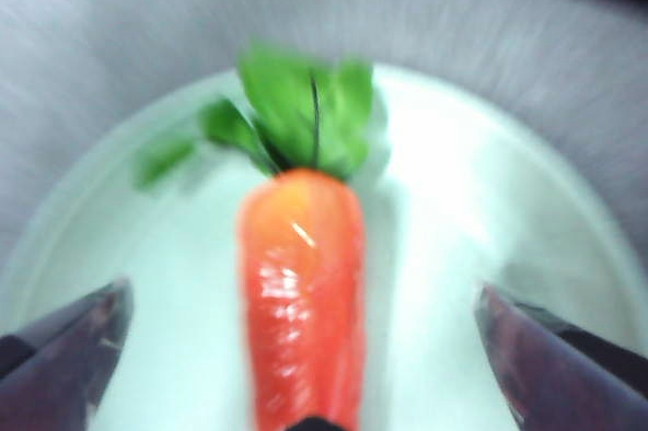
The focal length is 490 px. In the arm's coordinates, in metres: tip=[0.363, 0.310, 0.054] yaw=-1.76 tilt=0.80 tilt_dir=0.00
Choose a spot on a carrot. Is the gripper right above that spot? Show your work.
Carrot: at (303, 284)
Spot straight below the gripper: (306, 291)
Error right in the picture ≈ 0.000 m
Error up in the picture ≈ 0.002 m
Picture right, in the arm's axes = (cos(yaw), sin(yaw)) = (cos(-1.76), sin(-1.76)) = (-0.188, -0.982)
Picture up, in the arm's axes = (-sin(yaw), cos(yaw)) = (0.982, -0.188)
Move = error right × picture right + error up × picture up = 0.000 × (-0.188, -0.982) + 0.002 × (0.982, -0.188) = (0.002, 0.000) m
New position = tip + move = (0.363, 0.310) + (0.002, 0.000) = (0.365, 0.310) m
Distance to move = √(0.002² + 0.000²) = 0.002 m
Lined up (within 0.02 m)? 0.002 < 0.02, so yes
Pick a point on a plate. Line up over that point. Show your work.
Plate: at (473, 242)
Spot straight below the gripper: (306, 291)
Error right in the picture ≈ 0.051 m
Error up in the picture ≈ 0.024 m
Picture right, in the arm's axes = (cos(yaw), sin(yaw)) = (cos(-1.76), sin(-1.76)) = (-0.188, -0.982)
Picture up, in the arm's axes = (-sin(yaw), cos(yaw)) = (0.982, -0.188)
Move = error right × picture right + error up × picture up = 0.051 × (-0.188, -0.982) + 0.024 × (0.982, -0.188) = (0.014, -0.055) m
New position = tip + move = (0.363, 0.310) + (0.014, -0.055) = (0.377, 0.255) m
Distance to move = √(0.014² + (-0.055)²) = 0.057 m
Lined up before the move (within 0.02 m)? 0.057 ≥ 0.02, so no
